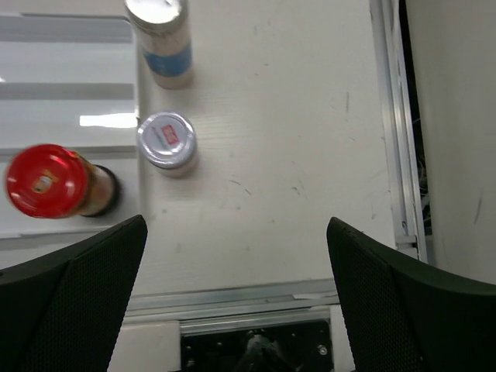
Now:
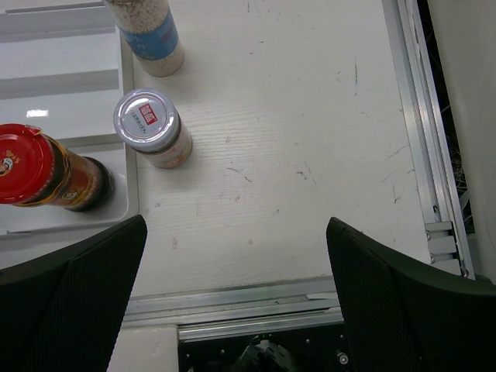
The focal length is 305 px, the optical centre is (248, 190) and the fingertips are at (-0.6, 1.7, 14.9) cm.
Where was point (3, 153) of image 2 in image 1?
[40, 172]
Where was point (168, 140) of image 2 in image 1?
[186, 158]
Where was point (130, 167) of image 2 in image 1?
[141, 175]
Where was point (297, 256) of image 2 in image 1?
[288, 262]
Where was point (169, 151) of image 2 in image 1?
[183, 167]
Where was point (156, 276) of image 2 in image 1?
[159, 276]
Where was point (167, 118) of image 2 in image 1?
[187, 139]
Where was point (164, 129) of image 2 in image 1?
[184, 149]
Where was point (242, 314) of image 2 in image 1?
[237, 311]
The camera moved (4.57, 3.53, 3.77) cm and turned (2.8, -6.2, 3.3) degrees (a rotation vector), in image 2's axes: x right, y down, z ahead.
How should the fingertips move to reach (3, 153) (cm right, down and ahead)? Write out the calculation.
In image 1: (40, 172)
Lens distortion: small
With the camera's turn undone = (40, 172) rotated by (-2.8, 6.2, -3.3) degrees = (85, 198)
Disparity in x = 85 - 3 = 82 px
Pixels from centre = 85 - 248 = -163 px
Depth = (focal length * move right - pixels from centre * move ahead) / disparity = (305 * 4.57 - (-163) * 3.77) / 82 = (1393.85 - (-614.51)) / 82 = 2008.36 / 82 = 24.5 cm
Right of the camera: about -20.0 cm
Down from the camera: about -3.0 cm
Offset = (right, down, depth) - fingertips = (-20.0, -3.0, 24.5) - (-0.6, 1.7, 14.9) = (-19.4, -4.7, 9.6) cm
Between the fingers? no
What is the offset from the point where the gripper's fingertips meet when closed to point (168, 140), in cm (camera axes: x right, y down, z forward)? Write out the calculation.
In image 1: (186, 158)
Lens distortion: small
With the camera's turn undone = (186, 158) rotated by (-2.8, 6.2, -3.3) degrees = (219, 176)
Disparity in x = 219 - 168 = 51 px
Pixels from centre = 219 - 248 = -29 px
Depth = (focal length * move right - pixels from centre * move ahead) / disparity = (305 * 4.57 - (-29) * 3.77) / 51 = (1393.85 - (-109.33)) / 51 = 1503.18 / 51 = 29.5 cm
Right of the camera = (x - centre x) * depth / focal length = (168 - 248) * 29.5 / 305 = -7.7 cm
Down from the camera = (y - centre y) * depth / focal length = (140 - 190) * 29.5 / 305 = -4.8 cm
Offset = (right, down, depth) - fingertips = (-7.7, -4.8, 29.5) - (-0.6, 1.7, 14.9) = (-7.1, -6.5, 14.6) cm
Between the fingers? no
